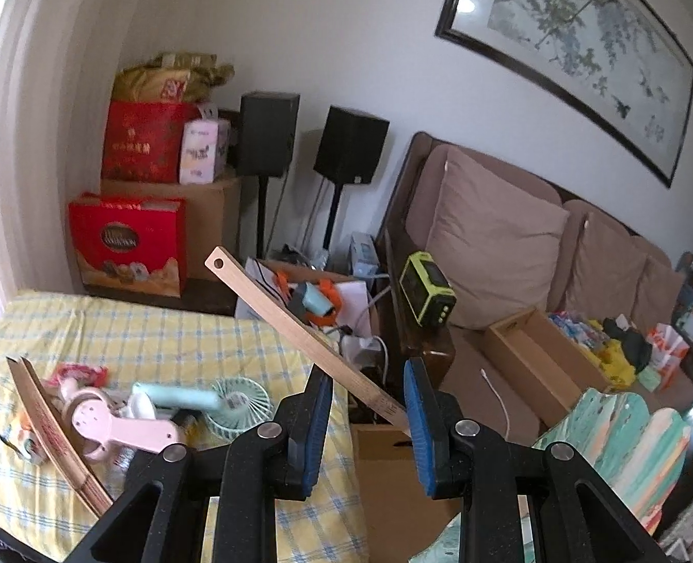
Input: What distance separates the small mint fan seen at (237, 401) from the camera? Measure in mm. Use a full sentence.
Output: Along the camera's viewing axis, the small mint fan seen at (237, 401) is 322 mm out.
Input: Give me the direct distance from the brown sofa seen at (498, 234) to the wooden stick seen at (307, 337). Measure in mm. Use a full sentence.
Output: A straight line from the brown sofa seen at (498, 234) to the wooden stick seen at (307, 337) would be 926 mm long.
Input: depth of the surface at (328, 468)
Measure in mm. Use a full sentence.
Output: From the look of it, the surface at (328, 468) is 300 mm from the camera.
Input: What's the camera's distance to the brown sofa seen at (498, 234)? Measure in mm. Use a full sentence.
Output: From the lens, the brown sofa seen at (498, 234) is about 887 mm away.
Input: Of the surface at (375, 219) and the wooden stick seen at (307, 337), which has the smaller depth? Use a full sentence.
Output: Measured from the camera, the closer of the surface at (375, 219) and the wooden stick seen at (307, 337) is the wooden stick seen at (307, 337).
Input: From where the camera stands, is the tabletop seen at (110, 337) or the surface at (532, 304) closer? Use a full sentence.
Output: The tabletop seen at (110, 337) and the surface at (532, 304) differ in depth, and the closer of them is the tabletop seen at (110, 337).
Input: Give me the direct distance from the tabletop seen at (110, 337) to the small mint fan seen at (237, 401). Measure in mm. Use a full sentence.
Output: A string stretched from the tabletop seen at (110, 337) to the small mint fan seen at (237, 401) would measure 231 mm.
Input: What's the depth of the surface at (395, 546) in this frame? Measure in mm. Use a full sentence.
Output: The depth of the surface at (395, 546) is 371 mm.
